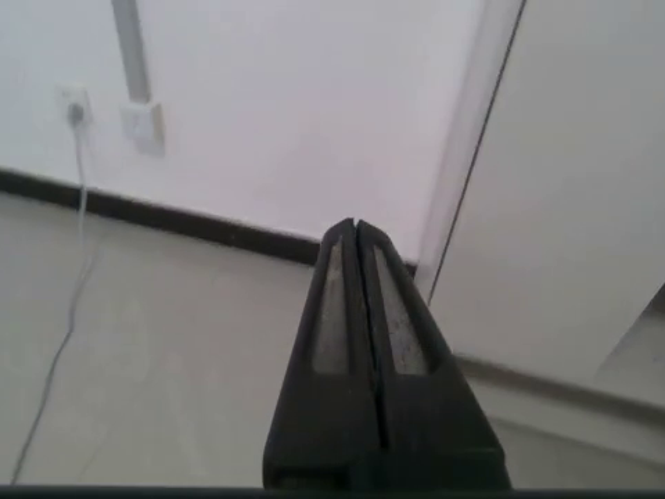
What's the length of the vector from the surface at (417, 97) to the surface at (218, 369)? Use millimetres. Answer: Roughly 544 mm.
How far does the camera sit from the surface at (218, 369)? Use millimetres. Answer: Roughly 750 mm.
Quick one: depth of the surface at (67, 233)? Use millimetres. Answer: Roughly 942 mm.
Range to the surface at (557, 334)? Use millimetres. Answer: Roughly 587 mm.
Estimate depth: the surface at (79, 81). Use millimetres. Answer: Roughly 818 mm.
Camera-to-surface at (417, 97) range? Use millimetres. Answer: Roughly 703 mm.
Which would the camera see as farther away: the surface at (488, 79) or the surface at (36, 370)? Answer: The surface at (36, 370).
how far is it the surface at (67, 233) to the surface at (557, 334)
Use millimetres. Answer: Roughly 938 mm.
